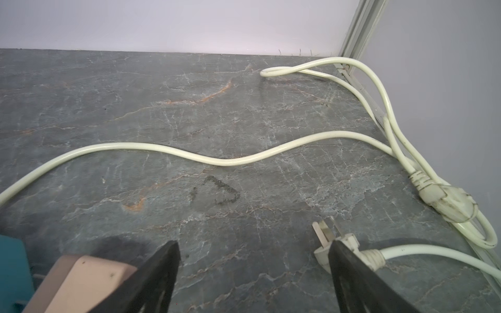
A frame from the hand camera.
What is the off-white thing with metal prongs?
An electrical plug
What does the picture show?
A pale electrical cord with a plug lies across a dark grey stone-look surface, with dark gripper fingers at the bottom edge and a pinkish and a teal object at the lower left.
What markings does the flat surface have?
It is dark grey with thin, light veins and some rusty brown streaks, like stone.
my fingertips and the point @ column 87, row 282: how far apart (cm)? Answer in a sentence.
Measured at the fingertips, my distance to the point @ column 87, row 282 is 11.1 cm.
